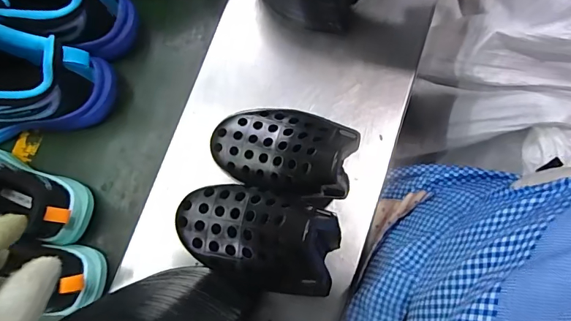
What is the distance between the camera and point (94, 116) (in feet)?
1.52

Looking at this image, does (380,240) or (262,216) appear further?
(380,240)

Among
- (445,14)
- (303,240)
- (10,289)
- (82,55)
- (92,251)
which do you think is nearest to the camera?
(10,289)

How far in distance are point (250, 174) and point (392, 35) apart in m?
0.24

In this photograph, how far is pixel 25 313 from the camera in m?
0.20

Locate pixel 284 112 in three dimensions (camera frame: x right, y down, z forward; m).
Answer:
(-0.001, -0.044, 0.371)

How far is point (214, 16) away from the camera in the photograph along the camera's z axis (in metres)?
0.51

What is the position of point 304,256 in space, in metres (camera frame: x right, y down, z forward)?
(0.013, 0.068, 0.288)

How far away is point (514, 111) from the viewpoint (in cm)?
54.9

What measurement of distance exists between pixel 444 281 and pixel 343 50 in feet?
0.90

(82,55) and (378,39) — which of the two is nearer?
(82,55)

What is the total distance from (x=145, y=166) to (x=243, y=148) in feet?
0.55

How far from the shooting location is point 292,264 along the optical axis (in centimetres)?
29.5

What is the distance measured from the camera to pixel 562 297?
0.556 feet

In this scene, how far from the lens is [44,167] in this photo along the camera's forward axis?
0.47 m

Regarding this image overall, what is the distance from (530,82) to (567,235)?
437 millimetres

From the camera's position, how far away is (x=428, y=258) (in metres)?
0.34

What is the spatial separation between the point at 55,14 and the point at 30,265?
29.5cm

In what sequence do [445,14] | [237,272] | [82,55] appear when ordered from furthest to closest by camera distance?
[445,14]
[82,55]
[237,272]

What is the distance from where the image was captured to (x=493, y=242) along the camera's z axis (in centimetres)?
27.6

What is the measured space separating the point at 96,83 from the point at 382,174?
33.9 centimetres

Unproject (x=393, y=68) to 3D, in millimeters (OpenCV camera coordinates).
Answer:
(123, -105, 463)

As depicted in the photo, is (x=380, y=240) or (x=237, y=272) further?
(x=380, y=240)
